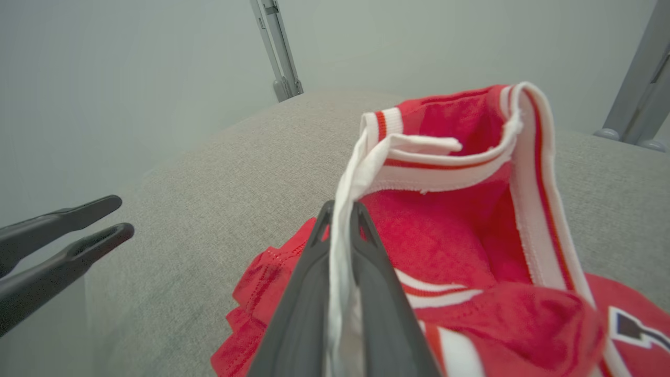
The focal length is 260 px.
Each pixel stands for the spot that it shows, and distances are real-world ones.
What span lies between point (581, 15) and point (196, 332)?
66.9cm

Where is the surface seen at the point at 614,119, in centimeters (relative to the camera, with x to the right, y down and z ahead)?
(49.7, -11.9, 43.2)

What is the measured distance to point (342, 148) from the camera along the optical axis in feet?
1.058

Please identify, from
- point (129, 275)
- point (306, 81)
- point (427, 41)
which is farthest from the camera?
point (306, 81)

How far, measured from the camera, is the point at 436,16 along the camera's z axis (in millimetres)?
566

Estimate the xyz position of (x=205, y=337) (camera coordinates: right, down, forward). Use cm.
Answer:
(-9.1, 10.8, 18.1)

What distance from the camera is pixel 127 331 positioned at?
202 mm

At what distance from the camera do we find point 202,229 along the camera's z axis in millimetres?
264

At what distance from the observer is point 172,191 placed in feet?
1.094

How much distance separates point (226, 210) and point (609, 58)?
0.626 m

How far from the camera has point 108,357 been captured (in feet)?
0.633

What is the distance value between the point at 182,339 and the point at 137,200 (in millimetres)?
235

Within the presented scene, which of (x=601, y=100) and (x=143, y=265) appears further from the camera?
(x=601, y=100)

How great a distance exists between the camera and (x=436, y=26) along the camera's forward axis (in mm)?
579

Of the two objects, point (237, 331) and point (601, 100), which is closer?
point (237, 331)

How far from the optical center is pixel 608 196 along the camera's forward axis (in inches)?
7.74

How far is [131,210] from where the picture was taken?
12.80 inches

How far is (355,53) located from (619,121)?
25.25 inches

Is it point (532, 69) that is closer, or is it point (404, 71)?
point (532, 69)

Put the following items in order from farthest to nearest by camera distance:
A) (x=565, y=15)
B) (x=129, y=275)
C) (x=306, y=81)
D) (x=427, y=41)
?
1. (x=306, y=81)
2. (x=427, y=41)
3. (x=565, y=15)
4. (x=129, y=275)

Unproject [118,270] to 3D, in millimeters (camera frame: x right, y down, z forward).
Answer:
(-217, 85, 253)

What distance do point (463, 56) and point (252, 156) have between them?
518 millimetres

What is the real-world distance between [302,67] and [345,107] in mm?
692
